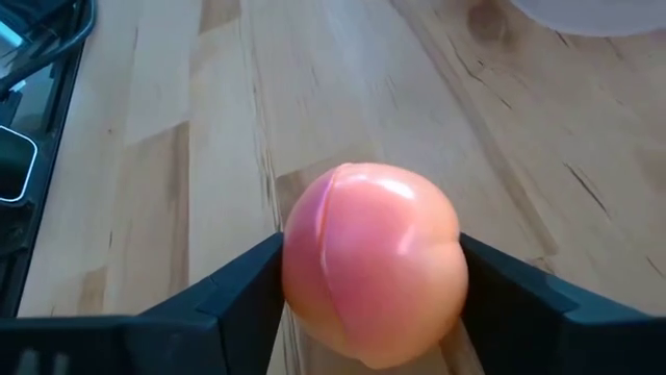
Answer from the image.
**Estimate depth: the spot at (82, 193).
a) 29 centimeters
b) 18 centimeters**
b

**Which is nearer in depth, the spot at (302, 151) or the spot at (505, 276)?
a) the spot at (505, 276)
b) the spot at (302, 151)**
a

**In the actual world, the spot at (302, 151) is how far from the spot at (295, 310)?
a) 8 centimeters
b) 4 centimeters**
a

